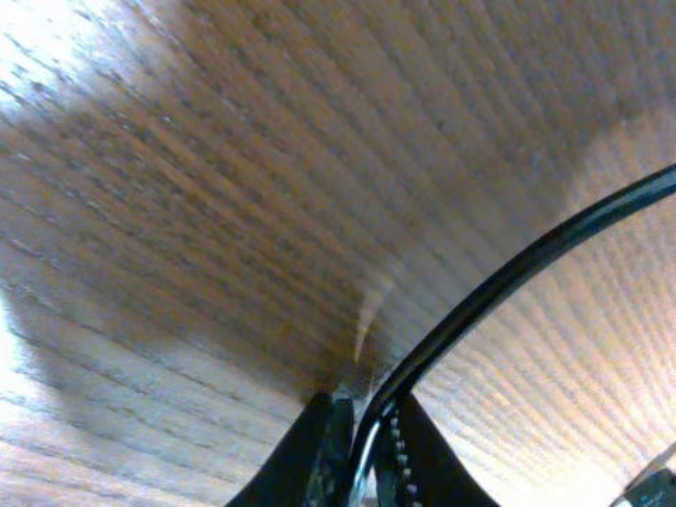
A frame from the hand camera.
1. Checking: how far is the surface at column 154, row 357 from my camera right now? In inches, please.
Roughly 2.9 inches.
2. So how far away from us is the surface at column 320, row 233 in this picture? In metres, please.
0.071 metres or so.
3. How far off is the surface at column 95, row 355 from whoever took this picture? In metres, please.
Around 0.071 metres.
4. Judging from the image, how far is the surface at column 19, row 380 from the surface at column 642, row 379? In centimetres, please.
The distance is about 15.3 centimetres.
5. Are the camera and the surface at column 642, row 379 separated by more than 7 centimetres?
Yep
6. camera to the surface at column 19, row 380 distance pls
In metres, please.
I'd estimate 0.070 metres.
